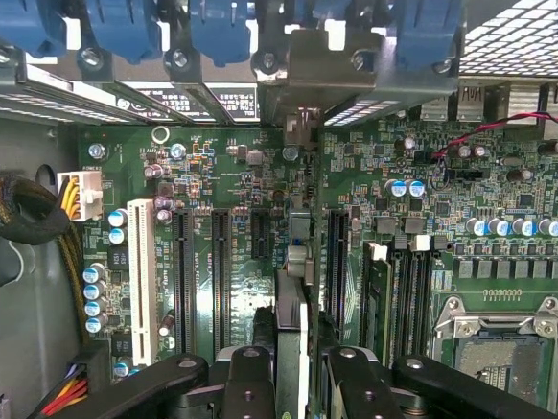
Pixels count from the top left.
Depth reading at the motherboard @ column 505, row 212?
20.6 cm
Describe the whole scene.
The inside of an open computer case is seen from above, with a green circuit board full of slots, capacitors and connectors. Blue plastic parts line the top edge, and bundles of coloured wires run along the left side. A black gripper reaches in from the bottom around an upright card near the middle.
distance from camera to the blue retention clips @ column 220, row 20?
7.2 cm
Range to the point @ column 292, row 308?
13.6 cm
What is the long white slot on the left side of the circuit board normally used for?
It is normally used for plugging an expansion card into the computer.
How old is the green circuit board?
The photo can't tell us how old the board is.
